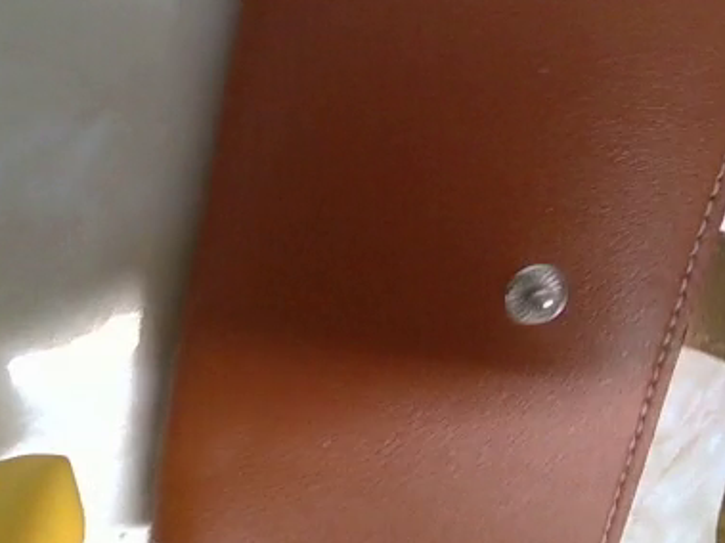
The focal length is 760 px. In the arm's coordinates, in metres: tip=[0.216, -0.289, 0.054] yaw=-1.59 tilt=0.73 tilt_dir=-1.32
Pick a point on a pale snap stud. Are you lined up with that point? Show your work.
Pale snap stud: pixel (536, 297)
Spot straight below the gripper: (311, 433)
Error right in the image ≈ 0.029 m
Error up in the image ≈ 0.020 m
Image right, in the arm's axes = (cos(yaw), sin(yaw)) = (cos(-1.59), sin(-1.59)) = (-0.019, -1.000)
Image up, in the arm's axes = (-sin(yaw), cos(yaw)) = (1.000, -0.019)
Move = error right × image right + error up × image up = 0.029 × (-0.019, -1.000) + 0.020 × (1.000, -0.019) = (0.019, -0.029) m
Target = tip + move = (0.216, -0.289) + (0.019, -0.029) = (0.235, -0.318) m
Distance to move = √(0.019² + (-0.029)²) = 0.035 m
Lined up (within 0.02 m)? 0.035 ≥ 0.02, so no
